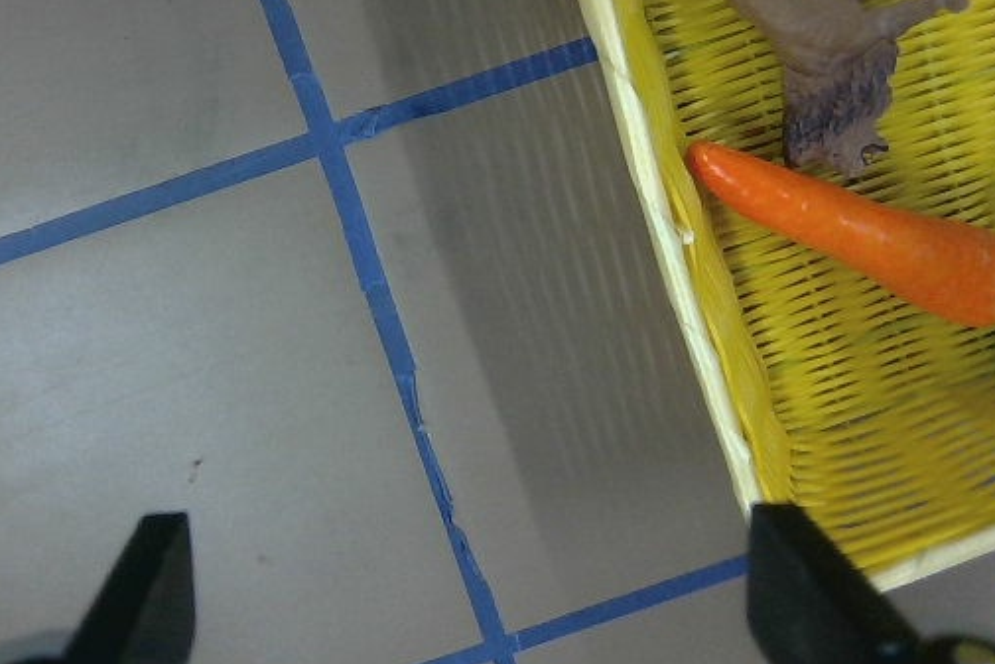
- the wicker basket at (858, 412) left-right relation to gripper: right
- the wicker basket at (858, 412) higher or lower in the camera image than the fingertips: higher
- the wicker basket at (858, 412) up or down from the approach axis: down
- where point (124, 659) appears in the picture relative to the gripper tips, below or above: below
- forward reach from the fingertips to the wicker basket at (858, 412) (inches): 8.1
